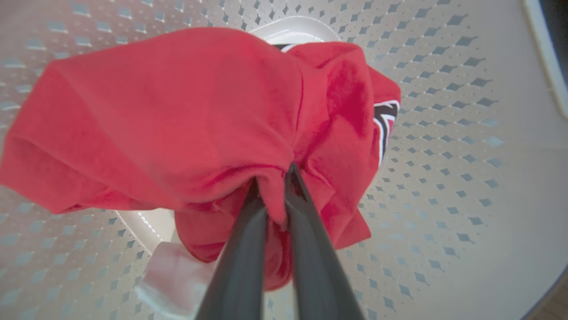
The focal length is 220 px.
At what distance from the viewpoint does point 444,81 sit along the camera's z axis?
137 mm

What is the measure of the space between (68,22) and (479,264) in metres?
0.24

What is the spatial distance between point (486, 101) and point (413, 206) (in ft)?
0.27

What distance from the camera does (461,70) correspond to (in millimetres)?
125

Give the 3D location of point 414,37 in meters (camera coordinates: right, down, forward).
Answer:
(0.085, -0.075, 0.139)

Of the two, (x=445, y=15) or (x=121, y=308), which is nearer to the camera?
(x=445, y=15)

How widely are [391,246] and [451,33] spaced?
0.14 metres

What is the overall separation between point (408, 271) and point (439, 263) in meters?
0.02

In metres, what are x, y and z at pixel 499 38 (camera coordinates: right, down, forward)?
(0.106, -0.057, 0.101)

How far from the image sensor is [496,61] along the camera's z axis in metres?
0.11

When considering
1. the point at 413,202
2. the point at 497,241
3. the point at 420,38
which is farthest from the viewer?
the point at 413,202

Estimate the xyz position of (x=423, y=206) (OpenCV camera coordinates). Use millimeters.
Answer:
(102, 39, 157)

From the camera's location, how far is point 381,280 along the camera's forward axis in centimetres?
13.5

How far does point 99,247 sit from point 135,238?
0.090ft

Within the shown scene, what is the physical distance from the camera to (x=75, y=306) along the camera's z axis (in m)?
0.12

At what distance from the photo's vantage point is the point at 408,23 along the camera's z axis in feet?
0.45

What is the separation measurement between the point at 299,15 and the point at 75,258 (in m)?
0.24

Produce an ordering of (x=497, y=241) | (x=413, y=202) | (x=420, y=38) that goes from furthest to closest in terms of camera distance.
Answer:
(x=413, y=202)
(x=420, y=38)
(x=497, y=241)

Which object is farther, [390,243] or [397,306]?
[390,243]

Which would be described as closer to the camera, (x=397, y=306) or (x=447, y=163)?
(x=397, y=306)

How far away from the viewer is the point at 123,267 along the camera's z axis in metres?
0.17

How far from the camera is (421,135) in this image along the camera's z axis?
0.559ft

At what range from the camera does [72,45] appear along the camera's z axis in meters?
0.11
